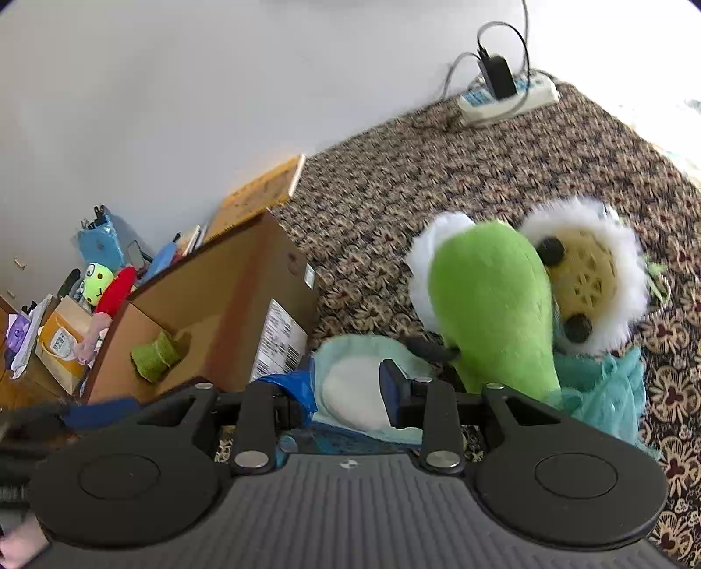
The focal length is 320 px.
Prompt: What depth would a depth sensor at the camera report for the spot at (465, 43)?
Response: 19.8 inches

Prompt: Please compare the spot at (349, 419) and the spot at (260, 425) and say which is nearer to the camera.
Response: The spot at (260, 425)

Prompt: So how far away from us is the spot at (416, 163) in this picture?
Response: 18.5 inches

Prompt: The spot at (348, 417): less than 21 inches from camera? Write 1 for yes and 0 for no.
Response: 1

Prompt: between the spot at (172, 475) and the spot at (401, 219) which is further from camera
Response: The spot at (401, 219)

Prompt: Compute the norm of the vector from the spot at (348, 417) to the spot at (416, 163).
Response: 15.4 inches

